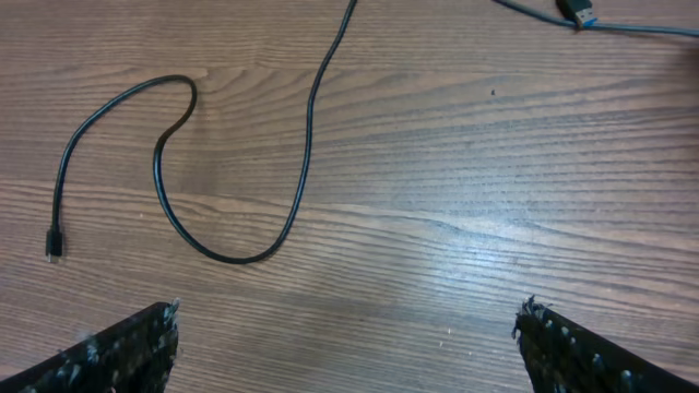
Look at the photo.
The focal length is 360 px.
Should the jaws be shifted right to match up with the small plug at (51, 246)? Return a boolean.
False
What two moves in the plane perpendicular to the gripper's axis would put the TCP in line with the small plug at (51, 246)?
The gripper should go 25.8 cm left and 9.9 cm down.
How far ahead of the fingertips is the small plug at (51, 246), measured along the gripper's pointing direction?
About 18.2 cm along the axis.
